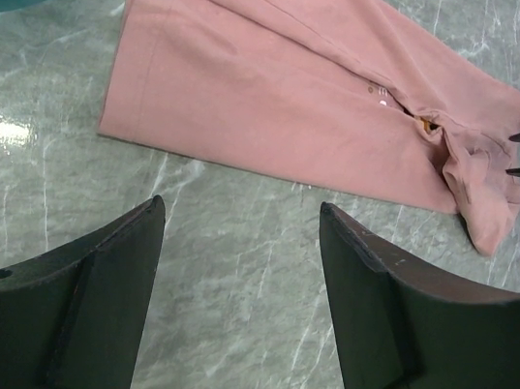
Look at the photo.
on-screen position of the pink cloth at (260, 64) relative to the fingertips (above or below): above
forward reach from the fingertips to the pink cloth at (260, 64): 20.7 cm
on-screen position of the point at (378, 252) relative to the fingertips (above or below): below
